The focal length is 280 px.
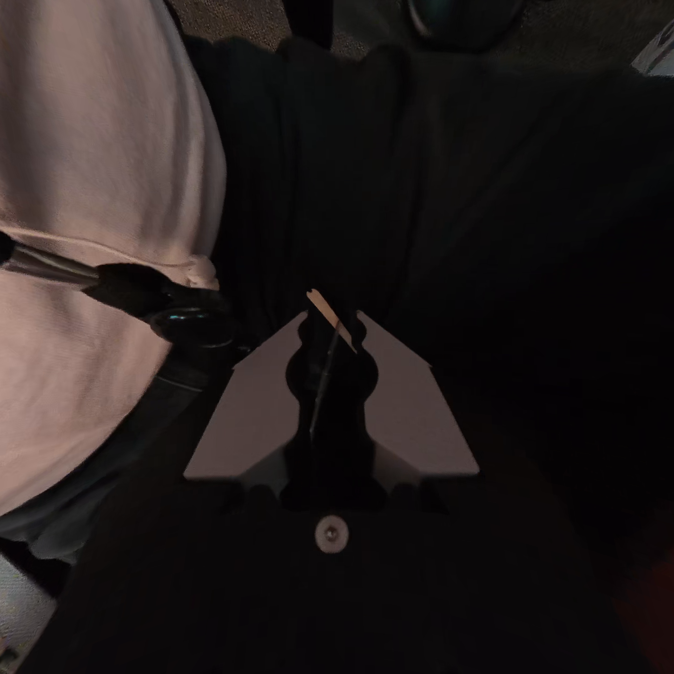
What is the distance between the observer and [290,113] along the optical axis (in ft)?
0.488

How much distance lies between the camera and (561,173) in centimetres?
13.1

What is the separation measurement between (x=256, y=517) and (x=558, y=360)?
0.490 ft

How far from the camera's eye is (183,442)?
0.071 metres

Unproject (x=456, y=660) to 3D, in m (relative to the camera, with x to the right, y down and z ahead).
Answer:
(0.016, 0.043, 0.038)

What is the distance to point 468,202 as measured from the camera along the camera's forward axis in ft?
0.473

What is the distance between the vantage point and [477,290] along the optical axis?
0.485 ft

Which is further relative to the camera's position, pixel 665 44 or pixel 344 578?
pixel 665 44

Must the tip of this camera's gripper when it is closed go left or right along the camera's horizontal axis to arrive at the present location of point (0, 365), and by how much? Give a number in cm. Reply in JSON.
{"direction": "left", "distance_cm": 9.5}

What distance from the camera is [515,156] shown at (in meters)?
0.137

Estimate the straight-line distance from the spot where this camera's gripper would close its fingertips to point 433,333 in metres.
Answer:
0.055

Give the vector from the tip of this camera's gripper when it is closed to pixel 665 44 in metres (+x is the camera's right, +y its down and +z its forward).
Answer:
(0.466, -0.400, 0.246)

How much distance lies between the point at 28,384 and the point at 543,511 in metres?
0.142

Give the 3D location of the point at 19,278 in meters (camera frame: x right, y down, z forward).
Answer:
(-0.088, -0.016, 0.078)

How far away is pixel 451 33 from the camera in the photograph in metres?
0.584

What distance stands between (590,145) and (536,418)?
127mm

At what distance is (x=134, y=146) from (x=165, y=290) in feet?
0.181

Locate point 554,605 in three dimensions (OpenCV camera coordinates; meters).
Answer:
(0.032, 0.040, 0.042)

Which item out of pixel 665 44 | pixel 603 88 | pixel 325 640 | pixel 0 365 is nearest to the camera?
pixel 325 640

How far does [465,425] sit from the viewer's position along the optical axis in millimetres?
75

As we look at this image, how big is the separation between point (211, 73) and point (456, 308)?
0.193 metres

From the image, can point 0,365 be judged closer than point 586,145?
Yes

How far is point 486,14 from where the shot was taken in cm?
57.0

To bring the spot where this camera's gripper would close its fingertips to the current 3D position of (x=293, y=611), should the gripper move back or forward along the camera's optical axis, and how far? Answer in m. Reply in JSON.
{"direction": "back", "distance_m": 0.111}

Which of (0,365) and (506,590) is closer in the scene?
(506,590)

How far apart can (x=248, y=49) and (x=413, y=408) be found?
225 millimetres

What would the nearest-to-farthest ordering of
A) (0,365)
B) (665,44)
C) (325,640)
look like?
(325,640) < (0,365) < (665,44)
